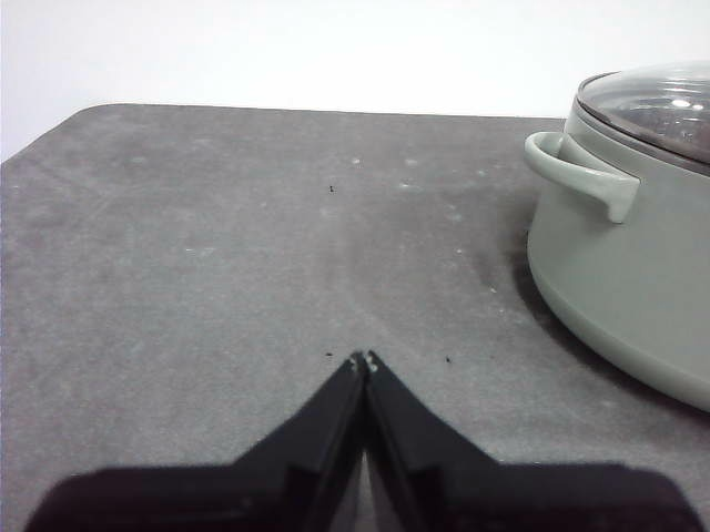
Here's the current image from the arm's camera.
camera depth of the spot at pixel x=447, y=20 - 27.4 inches
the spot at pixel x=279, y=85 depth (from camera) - 28.6 inches
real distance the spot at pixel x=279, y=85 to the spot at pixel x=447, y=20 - 9.9 inches
